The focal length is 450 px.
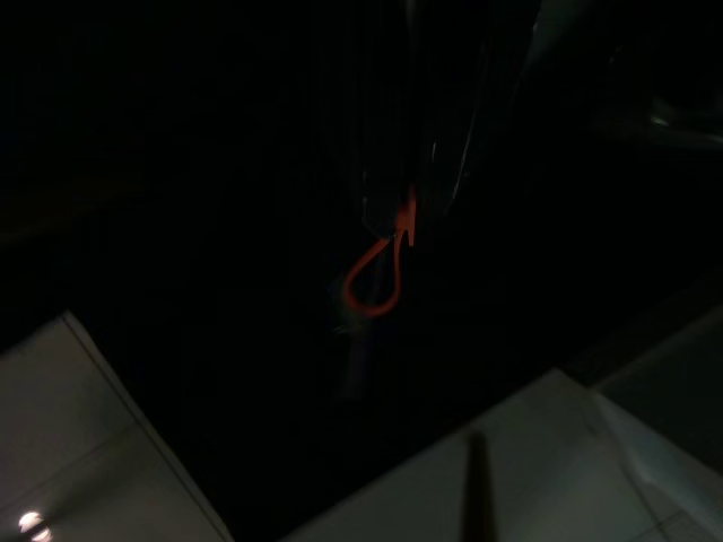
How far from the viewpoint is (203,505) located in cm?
71.8

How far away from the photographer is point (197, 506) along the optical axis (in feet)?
2.362

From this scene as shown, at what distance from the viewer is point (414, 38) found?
0.061m

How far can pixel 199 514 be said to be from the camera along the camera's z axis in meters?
0.722

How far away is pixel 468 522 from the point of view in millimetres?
468

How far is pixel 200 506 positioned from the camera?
0.719 meters

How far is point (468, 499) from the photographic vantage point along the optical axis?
51.0cm

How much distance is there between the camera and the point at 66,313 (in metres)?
0.674
